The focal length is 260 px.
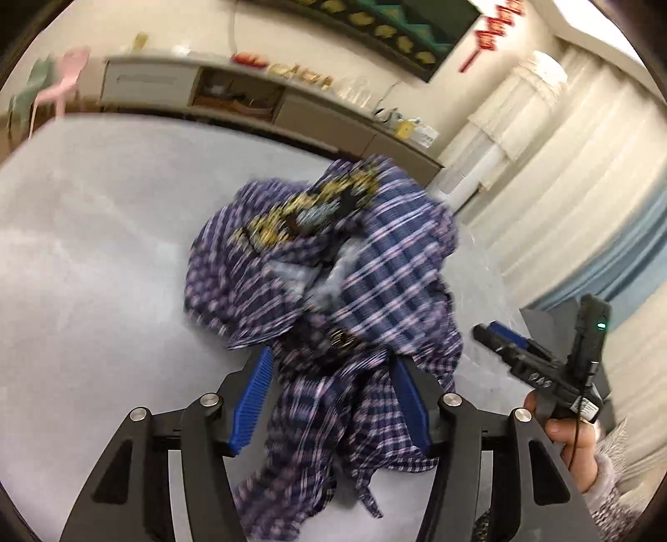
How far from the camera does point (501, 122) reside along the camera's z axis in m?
1.387

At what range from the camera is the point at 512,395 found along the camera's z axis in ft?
1.466

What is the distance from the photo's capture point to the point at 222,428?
0.064m

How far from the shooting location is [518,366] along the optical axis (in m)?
0.182

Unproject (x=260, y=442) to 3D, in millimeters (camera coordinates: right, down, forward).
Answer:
(-62, 143, 191)

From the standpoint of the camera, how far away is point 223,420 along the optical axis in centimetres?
6.8

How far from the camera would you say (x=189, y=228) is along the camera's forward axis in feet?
0.960

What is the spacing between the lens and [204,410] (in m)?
0.068

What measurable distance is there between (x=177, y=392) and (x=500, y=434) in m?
0.238

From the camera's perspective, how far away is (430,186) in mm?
1985

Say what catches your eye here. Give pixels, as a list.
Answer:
- grey table (104, 250)

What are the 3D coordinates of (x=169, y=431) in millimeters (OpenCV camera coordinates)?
(-51, 47, 60)
